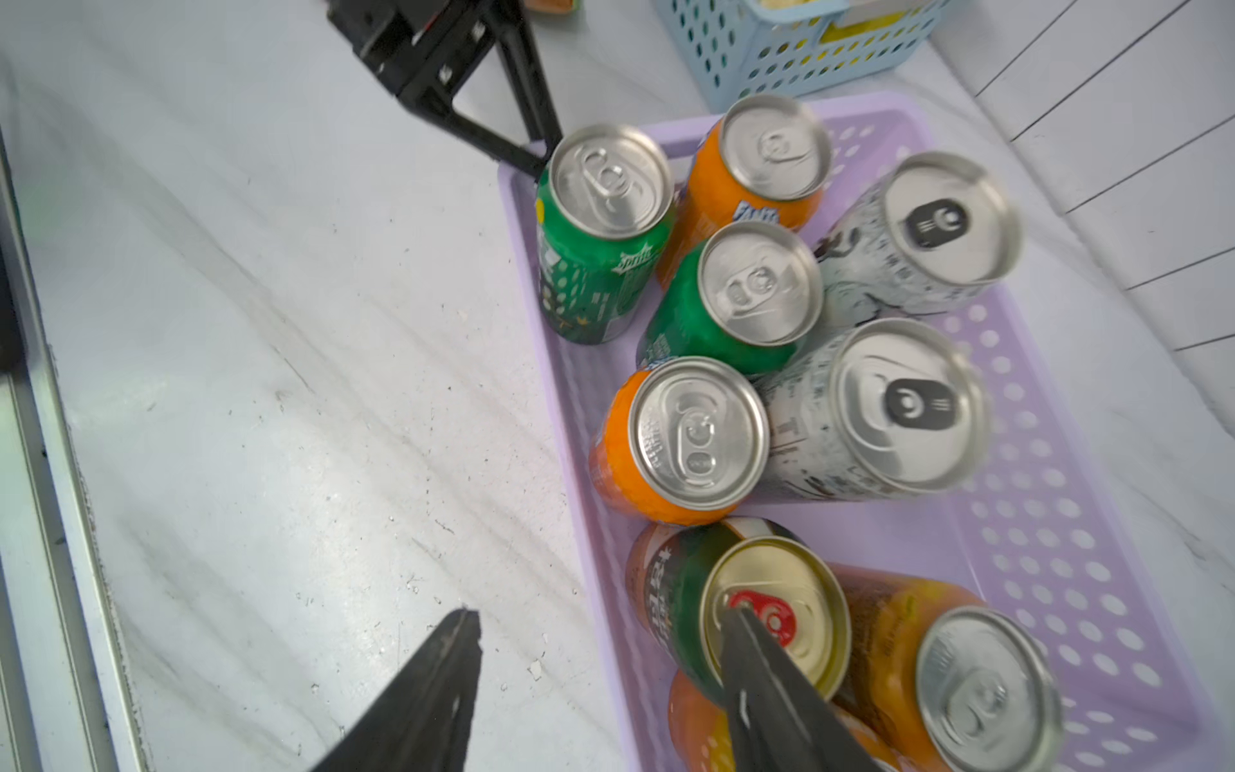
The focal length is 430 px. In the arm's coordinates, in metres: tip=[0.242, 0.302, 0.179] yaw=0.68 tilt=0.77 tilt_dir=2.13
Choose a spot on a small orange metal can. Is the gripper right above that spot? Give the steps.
Small orange metal can: pixel (701, 738)
Where the gripper would land: (568, 569)
Gap right in the picture ≈ 0.050 m
Gap up in the picture ≈ -0.052 m
Picture right, in the arm's axes = (cos(yaw), sin(yaw)) = (cos(0.68), sin(0.68)) = (0.778, 0.629)
Picture up, in the arm's axes = (-sin(yaw), cos(yaw)) = (-0.629, 0.778)
Move = gap right × picture right + gap up × picture up = 0.050 × (0.778, 0.629) + (-0.052) × (-0.629, 0.778) = (0.072, -0.009) m
Target = tip + move = (0.242, 0.302) + (0.072, -0.009) = (0.314, 0.293) m
Length of the move = √(0.072² + (-0.009)²) = 0.073 m
Lined up (within 0.02 m)? 0.073 ≥ 0.02, so no
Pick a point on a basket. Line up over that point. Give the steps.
Basket: pixel (1023, 537)
Where the gripper would land: (568, 569)
Gap right in the picture ≈ 0.270 m
Gap up in the picture ≈ 0.018 m
Picture right, in the arm's axes = (cos(yaw), sin(yaw)) = (cos(0.68), sin(0.68)) = (0.778, 0.629)
Picture up, in the arm's axes = (-sin(yaw), cos(yaw)) = (-0.629, 0.778)
Move = gap right × picture right + gap up × picture up = 0.270 × (0.778, 0.629) + 0.018 × (-0.629, 0.778) = (0.199, 0.184) m
Target = tip + move = (0.242, 0.302) + (0.199, 0.184) = (0.441, 0.486) m
Length of the move = √(0.199² + 0.184²) = 0.271 m
Lined up already (within 0.02 m)? 0.271 ≥ 0.02, so no
